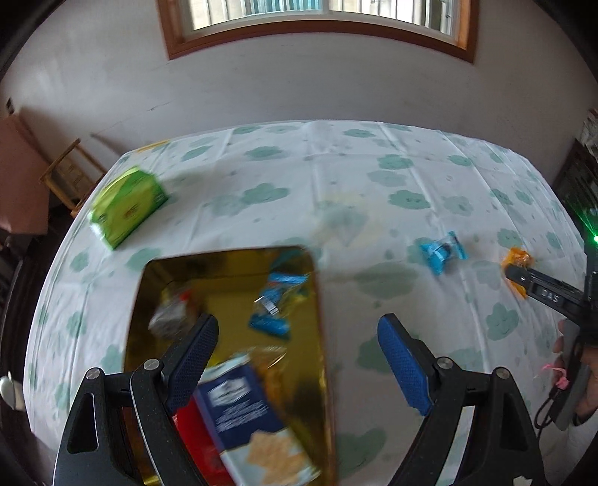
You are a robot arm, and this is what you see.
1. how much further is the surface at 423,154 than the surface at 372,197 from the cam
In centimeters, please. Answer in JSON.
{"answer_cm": 6.7}
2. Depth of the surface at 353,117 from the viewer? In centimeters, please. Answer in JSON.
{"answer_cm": 99.9}
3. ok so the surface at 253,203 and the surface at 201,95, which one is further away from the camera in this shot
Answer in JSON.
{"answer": "surface at 201,95"}
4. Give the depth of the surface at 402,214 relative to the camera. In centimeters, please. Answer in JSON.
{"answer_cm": 28.4}
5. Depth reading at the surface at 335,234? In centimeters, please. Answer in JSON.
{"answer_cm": 27.0}
